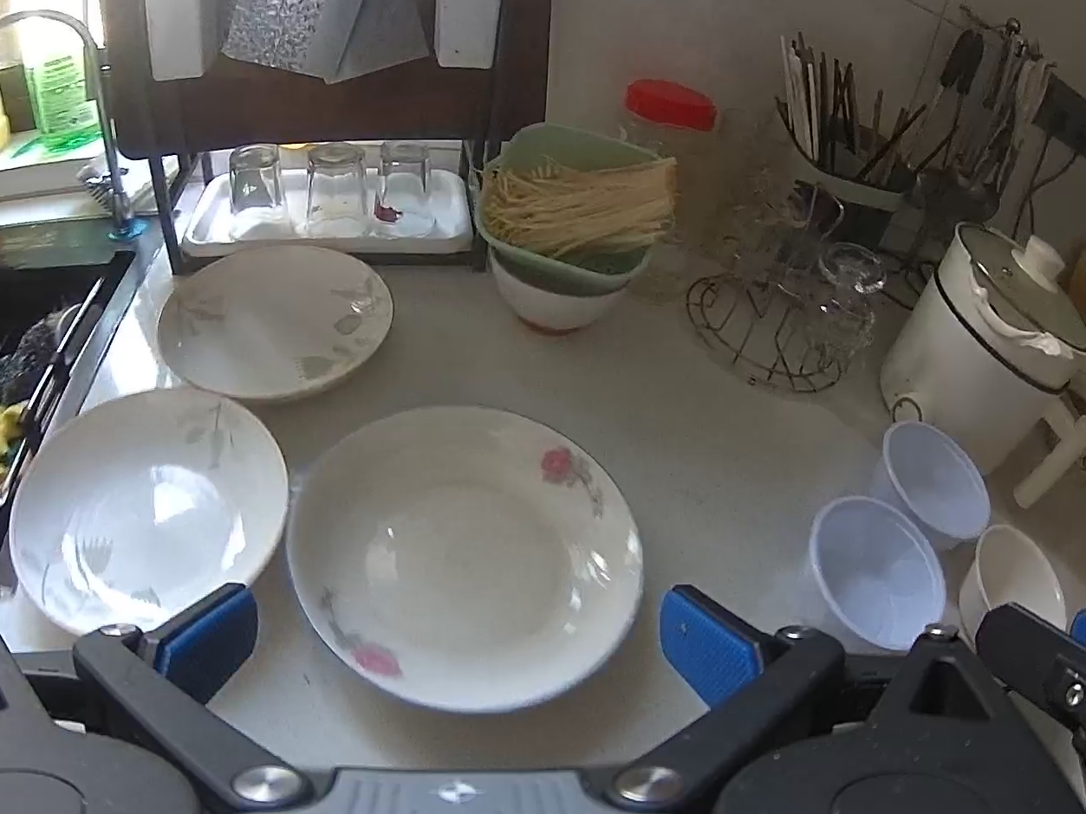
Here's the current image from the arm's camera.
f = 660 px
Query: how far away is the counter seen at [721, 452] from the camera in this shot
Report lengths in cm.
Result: Roughly 48.1 centimeters from the viewpoint.
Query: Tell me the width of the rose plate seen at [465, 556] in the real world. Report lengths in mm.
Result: My estimate is 203 millimeters.
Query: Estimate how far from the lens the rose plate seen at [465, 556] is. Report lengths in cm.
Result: About 39.8 centimeters from the camera.
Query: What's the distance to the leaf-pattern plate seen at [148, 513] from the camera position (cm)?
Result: I'd say 39.6 centimeters.
